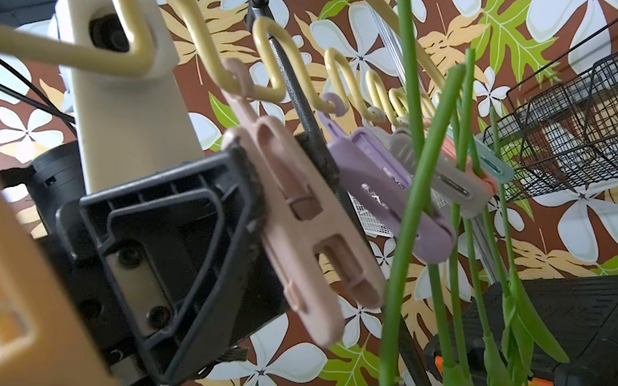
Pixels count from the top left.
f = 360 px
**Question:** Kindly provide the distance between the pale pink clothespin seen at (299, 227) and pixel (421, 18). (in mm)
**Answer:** 829 mm

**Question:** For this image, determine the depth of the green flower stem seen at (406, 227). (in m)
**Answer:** 0.091 m

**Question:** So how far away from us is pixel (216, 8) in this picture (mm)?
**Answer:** 846 mm

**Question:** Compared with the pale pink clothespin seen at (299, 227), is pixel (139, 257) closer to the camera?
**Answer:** no

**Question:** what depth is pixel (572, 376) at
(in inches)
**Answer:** 15.4 in

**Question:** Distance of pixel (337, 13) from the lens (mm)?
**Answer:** 905 mm

